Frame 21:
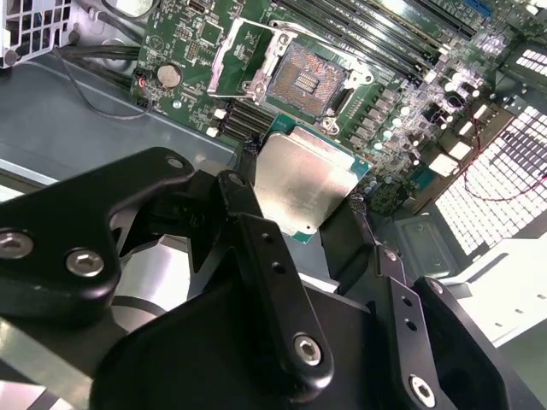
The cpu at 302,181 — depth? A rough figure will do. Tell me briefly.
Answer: 145 millimeters, roughly.
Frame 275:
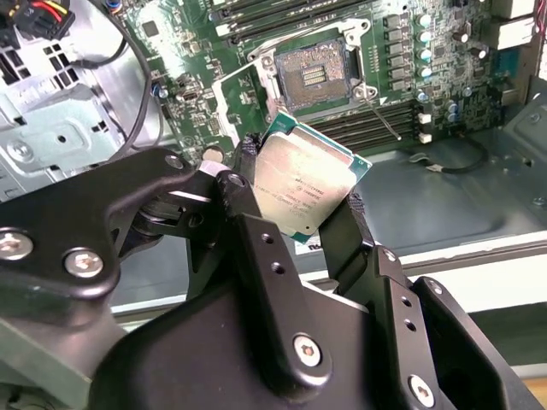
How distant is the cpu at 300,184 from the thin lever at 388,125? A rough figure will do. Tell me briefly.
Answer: 205 millimeters or so.
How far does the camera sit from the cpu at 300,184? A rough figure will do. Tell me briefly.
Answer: The depth is 147 millimeters.
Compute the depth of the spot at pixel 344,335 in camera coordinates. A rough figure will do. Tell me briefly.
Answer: Depth: 81 millimeters.
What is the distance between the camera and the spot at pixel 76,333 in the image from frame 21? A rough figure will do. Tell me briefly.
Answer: Its depth is about 60 millimeters.
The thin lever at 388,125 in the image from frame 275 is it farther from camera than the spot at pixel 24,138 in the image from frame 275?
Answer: Yep
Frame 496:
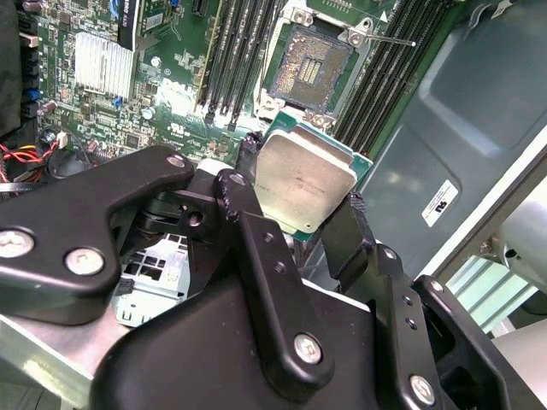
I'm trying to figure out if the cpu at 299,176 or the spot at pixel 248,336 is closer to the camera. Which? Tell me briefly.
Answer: Looks like the spot at pixel 248,336.
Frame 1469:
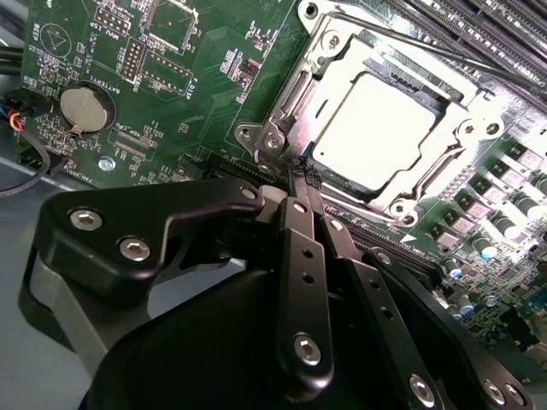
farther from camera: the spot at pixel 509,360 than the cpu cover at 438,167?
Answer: Yep
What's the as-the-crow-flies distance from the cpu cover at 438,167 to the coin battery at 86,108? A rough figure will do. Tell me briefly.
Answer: About 157 millimeters.
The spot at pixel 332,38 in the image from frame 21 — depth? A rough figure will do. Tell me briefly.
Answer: I'd estimate 282 millimeters.
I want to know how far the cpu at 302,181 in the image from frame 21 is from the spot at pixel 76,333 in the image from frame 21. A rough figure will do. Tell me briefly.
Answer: That's roughly 103 millimeters.
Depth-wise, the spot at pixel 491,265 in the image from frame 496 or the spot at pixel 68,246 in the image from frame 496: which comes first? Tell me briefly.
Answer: Pretty sure it's the spot at pixel 68,246 in the image from frame 496.
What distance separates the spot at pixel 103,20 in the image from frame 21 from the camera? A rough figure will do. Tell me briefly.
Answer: Estimated at 294 millimeters.
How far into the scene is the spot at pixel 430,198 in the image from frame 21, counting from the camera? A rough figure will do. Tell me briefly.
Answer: Depth: 339 millimeters.
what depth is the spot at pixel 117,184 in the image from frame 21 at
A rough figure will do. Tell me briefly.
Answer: It's roughly 85 millimeters from the lens.
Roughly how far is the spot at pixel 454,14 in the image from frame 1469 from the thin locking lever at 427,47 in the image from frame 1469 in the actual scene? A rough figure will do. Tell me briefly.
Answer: Around 13 millimeters.
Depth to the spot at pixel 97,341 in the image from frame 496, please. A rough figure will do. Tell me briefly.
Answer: Roughly 61 millimeters from the viewpoint.
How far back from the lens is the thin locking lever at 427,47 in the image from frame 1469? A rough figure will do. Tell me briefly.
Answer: Looks like 131 millimeters.
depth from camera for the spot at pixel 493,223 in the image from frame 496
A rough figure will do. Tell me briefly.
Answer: 177 millimeters, roughly.
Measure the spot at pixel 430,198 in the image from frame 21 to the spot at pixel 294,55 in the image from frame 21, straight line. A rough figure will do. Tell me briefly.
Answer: 193 millimeters or so.
